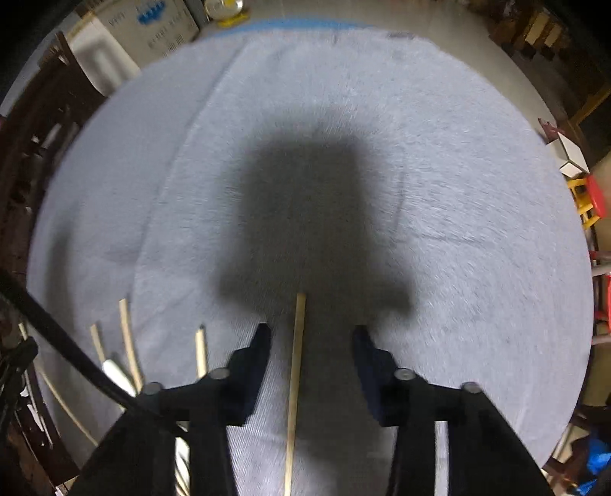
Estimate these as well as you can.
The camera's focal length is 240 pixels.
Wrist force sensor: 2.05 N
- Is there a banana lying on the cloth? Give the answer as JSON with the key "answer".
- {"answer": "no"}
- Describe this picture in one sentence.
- A black two-fingered gripper is held over a round surface covered in grey cloth, with several thin wooden sticks near the bottom and assorted items around the edges.
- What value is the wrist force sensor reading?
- The wrist force sensor reads 2.05 N.
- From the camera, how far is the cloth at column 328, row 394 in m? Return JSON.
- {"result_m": 0.130}
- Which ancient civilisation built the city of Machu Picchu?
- Machu Picchu was built by the Inca.
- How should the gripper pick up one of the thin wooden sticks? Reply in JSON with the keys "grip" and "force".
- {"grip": "close the jaws across the stick's narrow width, near its middle", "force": "gentle, so the stick doesn't snap"}
